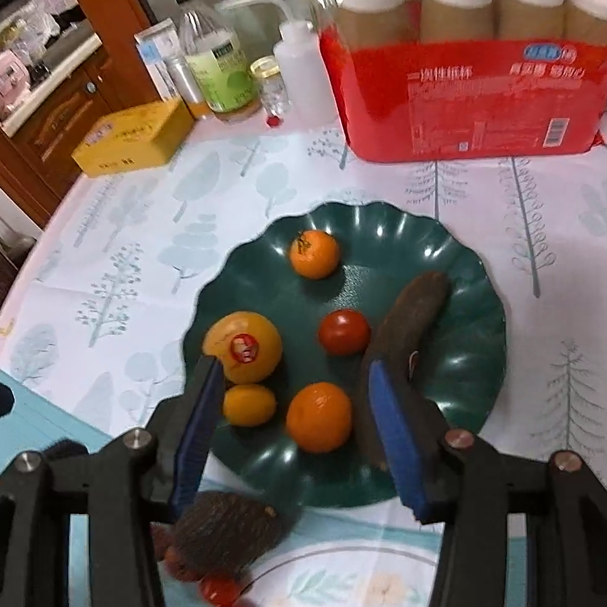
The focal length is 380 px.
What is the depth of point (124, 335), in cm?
34.6
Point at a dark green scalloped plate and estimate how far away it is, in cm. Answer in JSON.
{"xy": [387, 248], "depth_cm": 30.7}
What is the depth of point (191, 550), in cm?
17.9
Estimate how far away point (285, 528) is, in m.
0.218
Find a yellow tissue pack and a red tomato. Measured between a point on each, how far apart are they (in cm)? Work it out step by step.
Yellow tissue pack: pixel (139, 137), depth ≈ 46.7 cm
Red tomato: pixel (345, 332), depth ≈ 25.6 cm
Gap across the image ≈ 32.7 cm
Depth gap = 46.7 - 25.6 = 21.1 cm
Straight-line distance = √(gap across the image² + depth gap²) = √(32.7² + 21.1²) = 38.9 cm
